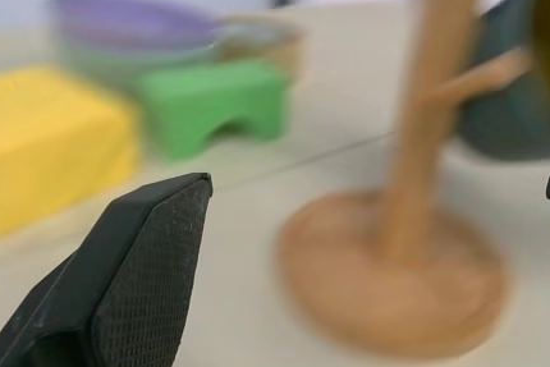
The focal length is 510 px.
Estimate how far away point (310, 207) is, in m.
0.307
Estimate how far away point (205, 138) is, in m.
0.367
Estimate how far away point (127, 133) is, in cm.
32.1
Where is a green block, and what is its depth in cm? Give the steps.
Location: (189, 101)
Opposite edges: (148, 119), (286, 89)
Size in pixels = sqrt((286 - 148)^2 + (119 - 89)^2) = 141 px
Physical size ≈ 10.4 cm
Depth = focal length * physical size / size in pixels = 510 * 10.4 / 141 = 37.6 cm
